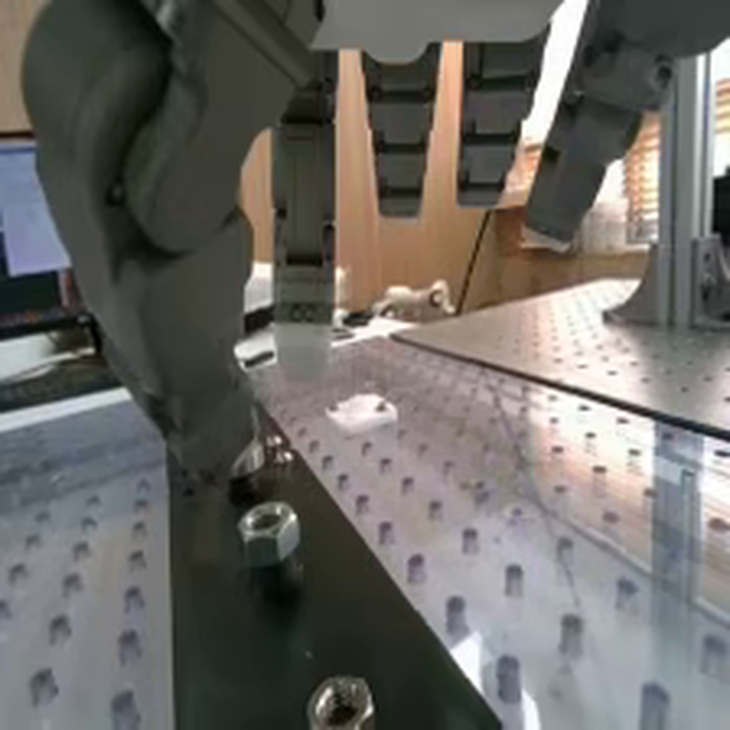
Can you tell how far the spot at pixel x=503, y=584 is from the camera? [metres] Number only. 0.15
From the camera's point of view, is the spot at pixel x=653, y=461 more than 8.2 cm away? Yes.
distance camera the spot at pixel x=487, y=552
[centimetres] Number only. 17
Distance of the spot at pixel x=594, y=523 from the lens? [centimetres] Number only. 17
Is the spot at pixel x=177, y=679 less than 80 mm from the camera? No.
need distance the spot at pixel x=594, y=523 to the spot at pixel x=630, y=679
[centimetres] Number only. 6
